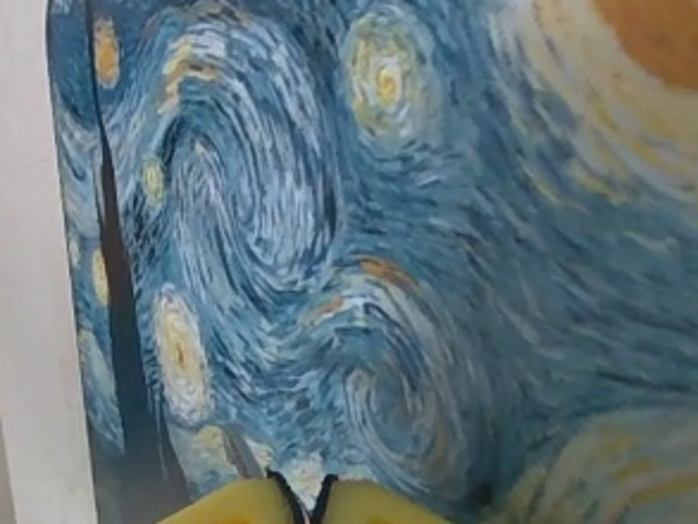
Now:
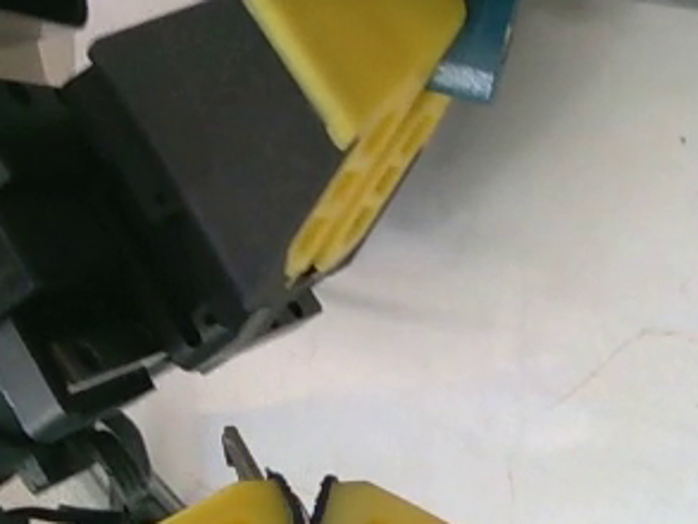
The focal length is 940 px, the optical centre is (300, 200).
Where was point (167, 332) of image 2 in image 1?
moved
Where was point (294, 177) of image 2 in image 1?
out of view
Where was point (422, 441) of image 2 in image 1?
out of view
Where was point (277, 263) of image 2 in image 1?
out of view
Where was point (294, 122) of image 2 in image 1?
out of view
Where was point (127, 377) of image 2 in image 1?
out of view
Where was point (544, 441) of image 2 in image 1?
out of view
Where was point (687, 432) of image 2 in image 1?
out of view
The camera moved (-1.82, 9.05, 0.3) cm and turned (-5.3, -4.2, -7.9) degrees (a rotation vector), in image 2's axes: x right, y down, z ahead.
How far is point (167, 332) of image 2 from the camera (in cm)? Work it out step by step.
In image 1: it moved, so can't triangulate
Depth by eye ≈ 18.3 cm
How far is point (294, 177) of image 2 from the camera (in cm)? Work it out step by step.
In image 1: out of view, so can't triangulate
Depth by eye ≈ 16.9 cm
